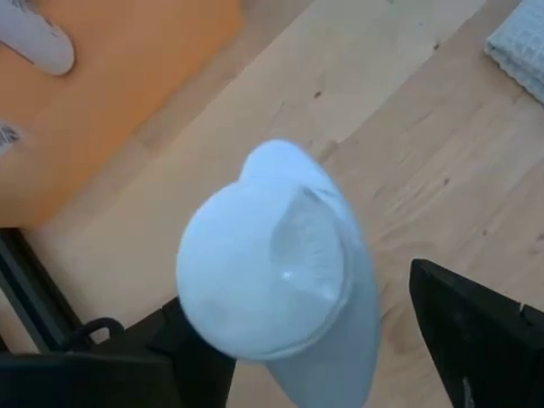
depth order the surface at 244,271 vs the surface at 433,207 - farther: the surface at 433,207
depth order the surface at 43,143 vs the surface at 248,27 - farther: the surface at 248,27
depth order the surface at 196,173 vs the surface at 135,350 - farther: the surface at 196,173
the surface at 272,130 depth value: 25 centimeters
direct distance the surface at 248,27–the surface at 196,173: 12 centimeters
